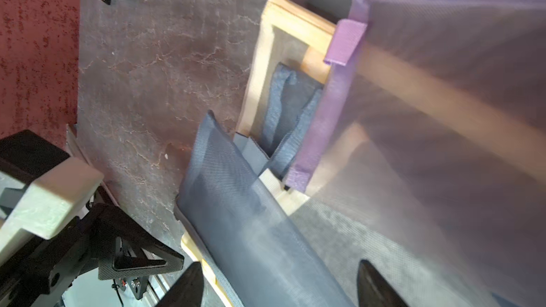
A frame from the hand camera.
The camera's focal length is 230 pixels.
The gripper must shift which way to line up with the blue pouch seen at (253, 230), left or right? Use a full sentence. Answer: The lateral correction needed for the blue pouch seen at (253, 230) is to the left.
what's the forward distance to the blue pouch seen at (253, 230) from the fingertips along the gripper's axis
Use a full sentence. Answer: Along the tool axis, the blue pouch seen at (253, 230) sits beyond the tool tip by 6.0 centimeters.
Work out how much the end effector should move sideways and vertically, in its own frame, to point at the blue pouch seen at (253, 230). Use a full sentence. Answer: In gripper coordinates, pointing the fingers straight at the blue pouch seen at (253, 230) calls for a shift of 1.7 centimeters to the left and 3.6 centimeters down.
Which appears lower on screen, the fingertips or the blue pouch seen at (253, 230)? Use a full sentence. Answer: In the image, the fingertips appear lower than the blue pouch seen at (253, 230).
